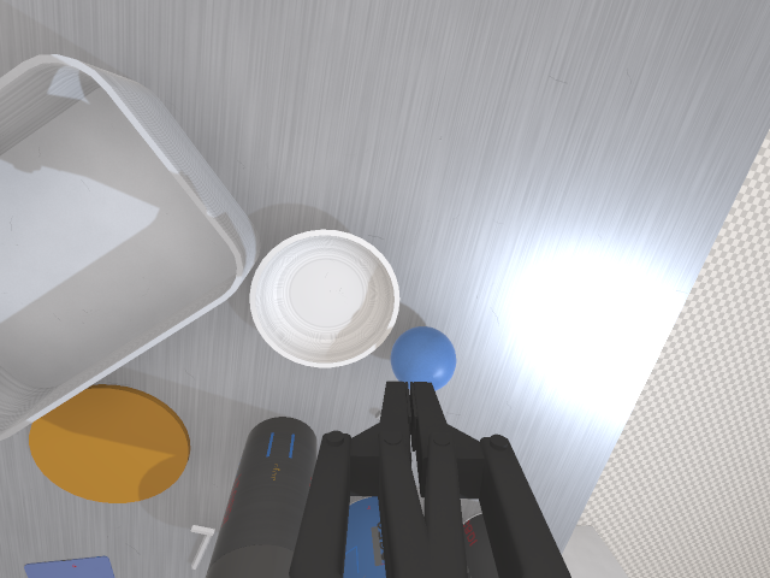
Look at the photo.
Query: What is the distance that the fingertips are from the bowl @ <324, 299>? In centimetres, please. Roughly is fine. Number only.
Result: 10
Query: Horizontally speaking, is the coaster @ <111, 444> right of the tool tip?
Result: no
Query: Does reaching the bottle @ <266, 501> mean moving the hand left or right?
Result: left
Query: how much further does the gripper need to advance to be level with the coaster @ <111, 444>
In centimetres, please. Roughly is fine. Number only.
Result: 8
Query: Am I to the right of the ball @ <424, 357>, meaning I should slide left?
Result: no
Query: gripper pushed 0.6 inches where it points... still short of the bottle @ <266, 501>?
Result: yes
